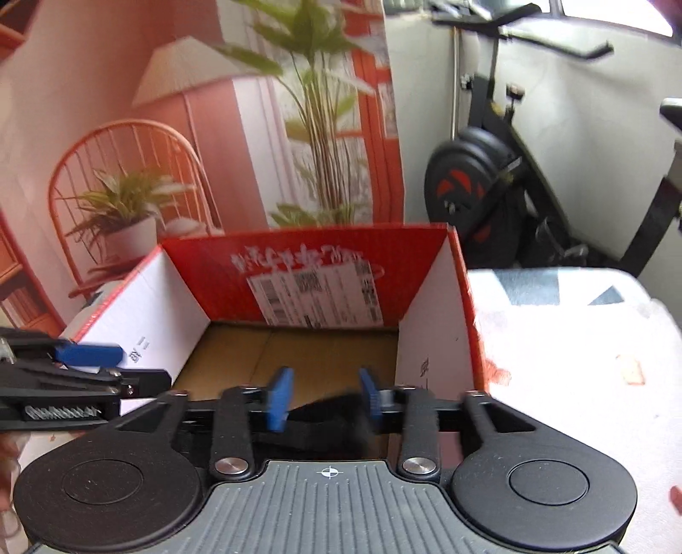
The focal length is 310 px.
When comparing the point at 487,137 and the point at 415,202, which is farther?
the point at 415,202

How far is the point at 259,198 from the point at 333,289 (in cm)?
50.8

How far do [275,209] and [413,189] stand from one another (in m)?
0.678

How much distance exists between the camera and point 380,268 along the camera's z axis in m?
0.286

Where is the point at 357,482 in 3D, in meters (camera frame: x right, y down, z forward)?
(0.006, 0.035, 0.054)

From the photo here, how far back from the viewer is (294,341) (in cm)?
34.4

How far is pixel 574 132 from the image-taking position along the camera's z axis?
2.158 ft

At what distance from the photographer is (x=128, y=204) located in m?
0.617

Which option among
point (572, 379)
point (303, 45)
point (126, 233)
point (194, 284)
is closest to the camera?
point (572, 379)

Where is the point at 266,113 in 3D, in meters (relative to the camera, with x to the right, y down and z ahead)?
(-0.133, -0.414, 0.620)

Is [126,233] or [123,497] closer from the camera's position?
[123,497]

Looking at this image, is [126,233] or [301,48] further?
[126,233]

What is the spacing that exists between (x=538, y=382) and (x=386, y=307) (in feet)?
0.574

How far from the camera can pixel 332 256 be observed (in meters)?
0.290

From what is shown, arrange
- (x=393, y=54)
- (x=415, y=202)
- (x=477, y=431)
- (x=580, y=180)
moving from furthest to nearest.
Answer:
(x=415, y=202)
(x=393, y=54)
(x=580, y=180)
(x=477, y=431)

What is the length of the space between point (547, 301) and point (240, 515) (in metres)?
0.418

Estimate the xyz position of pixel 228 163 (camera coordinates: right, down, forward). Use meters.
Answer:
(-0.222, -0.309, 0.660)

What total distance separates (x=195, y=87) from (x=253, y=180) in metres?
0.267

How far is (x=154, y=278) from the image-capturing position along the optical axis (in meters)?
0.313

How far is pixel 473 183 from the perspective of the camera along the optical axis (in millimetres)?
863

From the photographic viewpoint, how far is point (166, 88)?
50.6 centimetres

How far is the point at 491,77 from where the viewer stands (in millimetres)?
623

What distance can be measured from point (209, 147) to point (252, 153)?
10.1 cm
